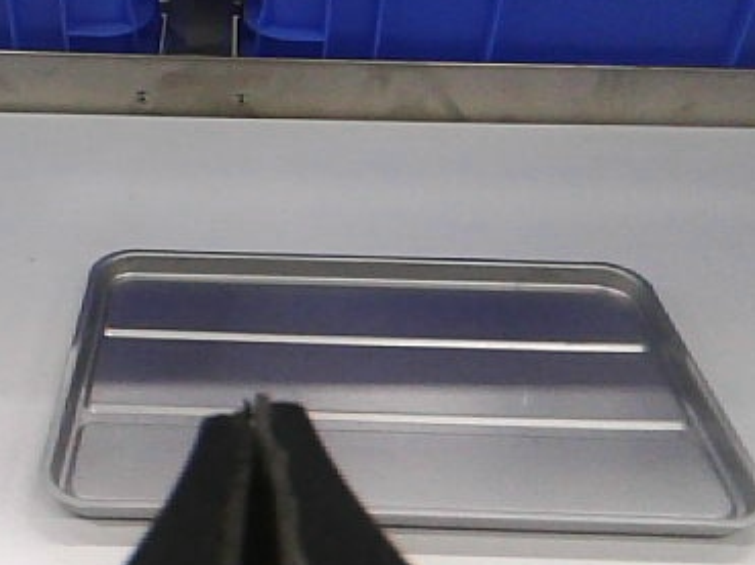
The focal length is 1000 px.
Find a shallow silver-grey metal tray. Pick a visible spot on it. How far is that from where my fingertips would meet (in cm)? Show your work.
Where the fingertips would meet: at (263, 486), depth ≈ 11.7 cm
Shallow silver-grey metal tray: at (510, 396), depth ≈ 37.6 cm
Ahead = object depth − fingertip depth = 37.6 − 11.7 = 25.9 cm
Right of the fingertips ≈ 9.9 cm
Down from the fingertips ≈ 3.7 cm
Straight-line distance = √(ahead² + right² + down²) = √(25.9² + 9.9² + 3.7²) = 28.0 cm
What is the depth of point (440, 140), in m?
0.560
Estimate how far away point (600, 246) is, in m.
0.472
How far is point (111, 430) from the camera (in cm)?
35.5
